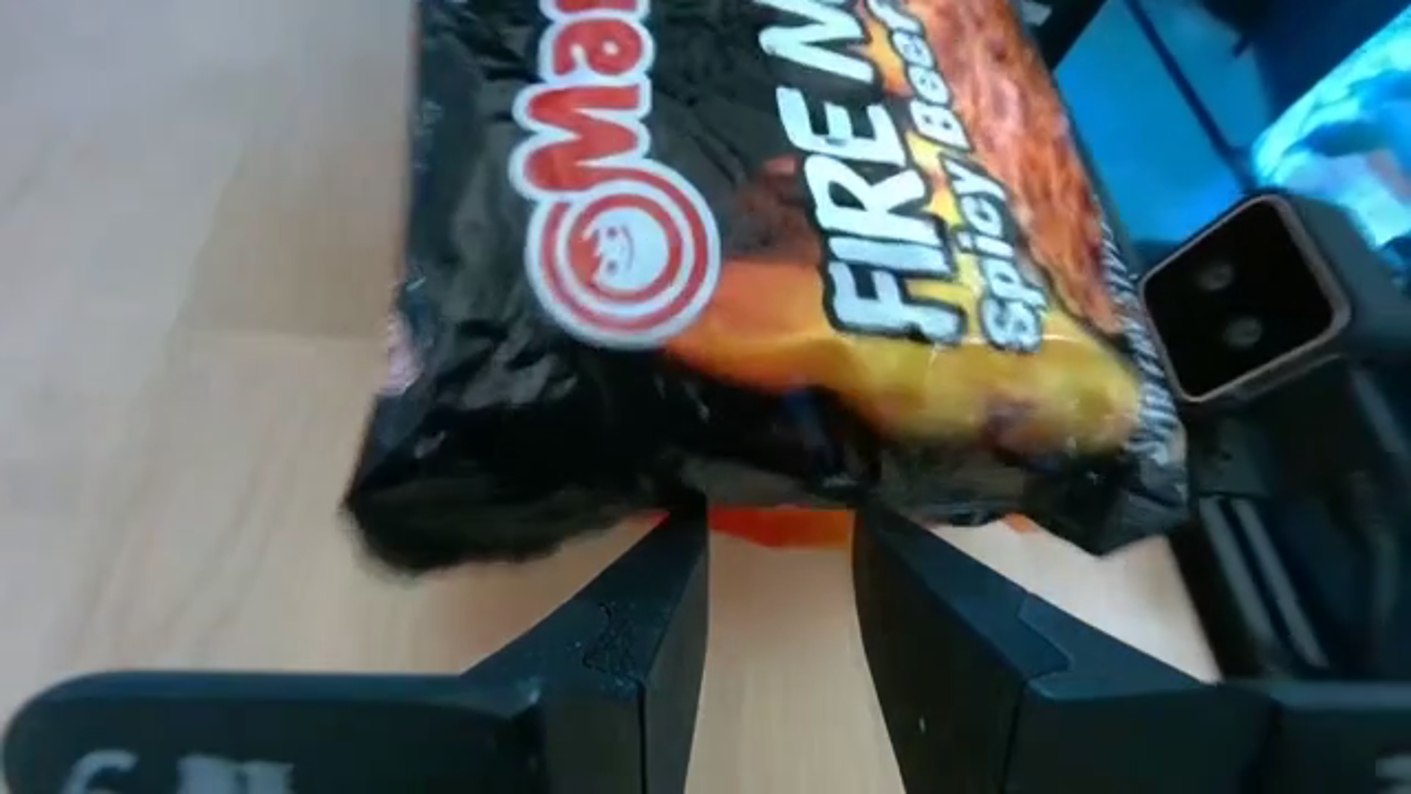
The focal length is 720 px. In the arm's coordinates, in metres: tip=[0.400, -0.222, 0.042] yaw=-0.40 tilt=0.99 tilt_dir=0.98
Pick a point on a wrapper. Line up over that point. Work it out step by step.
Wrapper: pixel (766, 296)
Going straight down, the gripper lands at: (777, 528)
Offset right in the picture ≈ -0.013 m
Offset up in the picture ≈ 0.015 m
Picture right, in the arm's axes = (cos(yaw), sin(yaw)) = (cos(-0.40), sin(-0.40)) = (0.921, -0.389)
Picture up, in the arm's axes = (-sin(yaw), cos(yaw)) = (0.389, 0.921)
Move = offset right · picture right + offset up · picture up = -0.013 · (0.921, -0.389) + 0.015 · (0.389, 0.921) = (-0.006, 0.019) m
Target = tip + move = (0.400, -0.222) + (-0.006, 0.019) = (0.394, -0.203) m
Length of the move = √((-0.006)² + 0.019²) = 0.01992 m
Lined up already (within 0.02 m)? 0.01992 < 0.02, so yes
